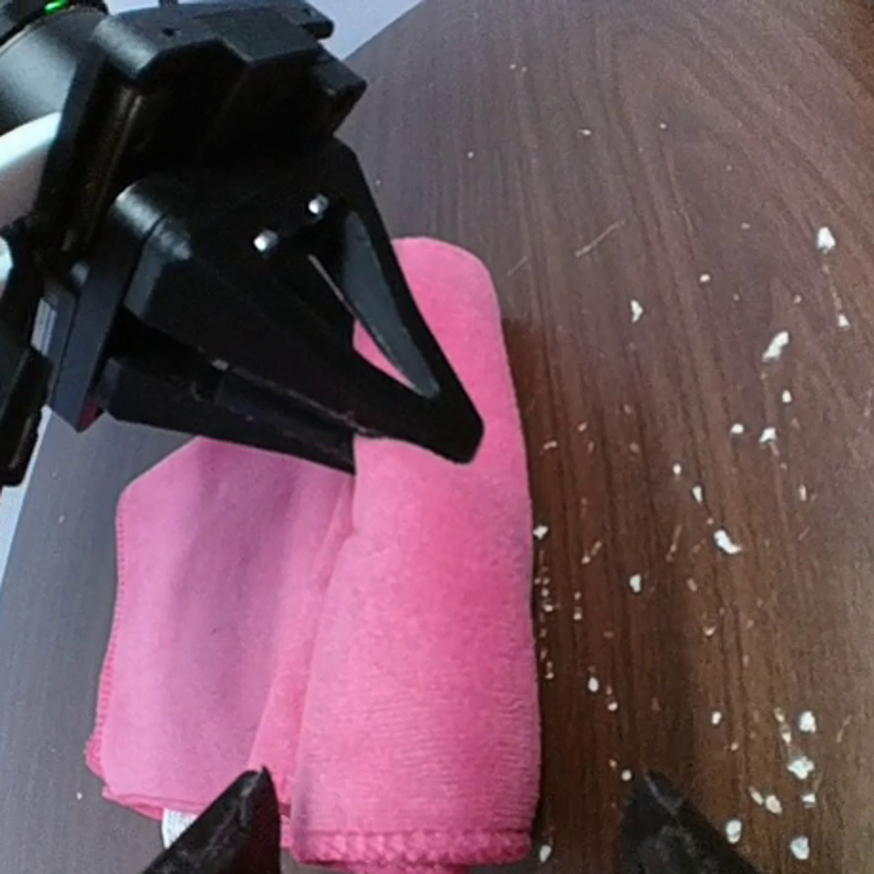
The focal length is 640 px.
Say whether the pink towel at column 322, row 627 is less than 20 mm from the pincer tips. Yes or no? no
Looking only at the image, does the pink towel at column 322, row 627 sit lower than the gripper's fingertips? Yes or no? no
